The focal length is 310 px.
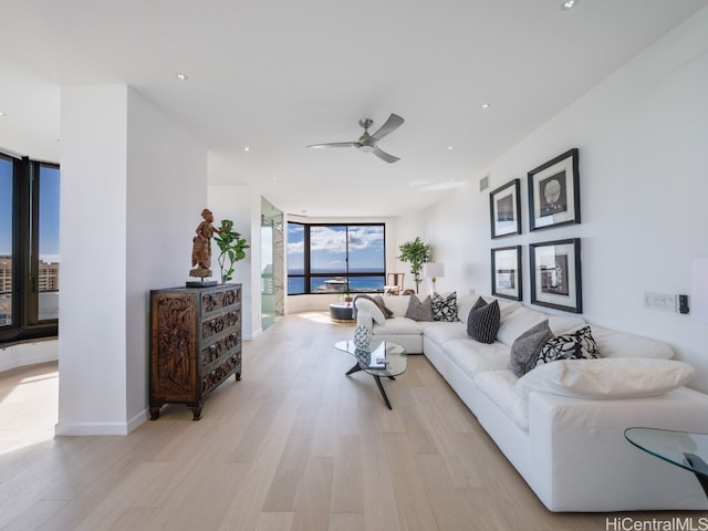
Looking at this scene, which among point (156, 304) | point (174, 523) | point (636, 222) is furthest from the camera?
point (156, 304)

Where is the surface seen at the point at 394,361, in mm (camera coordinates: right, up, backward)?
(449, -1065, -3502)

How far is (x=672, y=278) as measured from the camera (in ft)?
6.95

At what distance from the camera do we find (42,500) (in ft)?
6.15

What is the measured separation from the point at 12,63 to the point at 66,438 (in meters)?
2.94

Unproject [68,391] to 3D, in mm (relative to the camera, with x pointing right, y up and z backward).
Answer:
(-2380, -1045, -2619)

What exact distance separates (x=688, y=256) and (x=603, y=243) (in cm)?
69

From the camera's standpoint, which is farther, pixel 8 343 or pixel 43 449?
pixel 8 343

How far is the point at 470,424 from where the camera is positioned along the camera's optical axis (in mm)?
2707

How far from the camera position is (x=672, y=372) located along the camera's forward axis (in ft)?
5.60

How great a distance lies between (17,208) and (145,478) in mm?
4626

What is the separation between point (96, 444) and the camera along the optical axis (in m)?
2.48

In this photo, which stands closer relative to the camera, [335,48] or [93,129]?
[335,48]

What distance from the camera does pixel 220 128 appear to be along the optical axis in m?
3.45

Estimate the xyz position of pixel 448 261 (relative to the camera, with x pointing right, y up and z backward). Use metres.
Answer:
(2.08, 0.09, -6.93)

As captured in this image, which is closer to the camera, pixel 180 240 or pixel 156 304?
pixel 156 304

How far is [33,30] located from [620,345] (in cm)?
456

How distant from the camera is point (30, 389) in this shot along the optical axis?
3.55 metres

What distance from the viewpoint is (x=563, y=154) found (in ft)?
10.0

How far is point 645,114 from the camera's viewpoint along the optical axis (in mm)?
2273

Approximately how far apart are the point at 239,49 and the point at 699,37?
115 inches

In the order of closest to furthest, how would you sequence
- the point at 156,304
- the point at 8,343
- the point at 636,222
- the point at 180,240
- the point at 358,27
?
the point at 358,27 → the point at 636,222 → the point at 156,304 → the point at 180,240 → the point at 8,343

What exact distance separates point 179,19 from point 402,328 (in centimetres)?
429
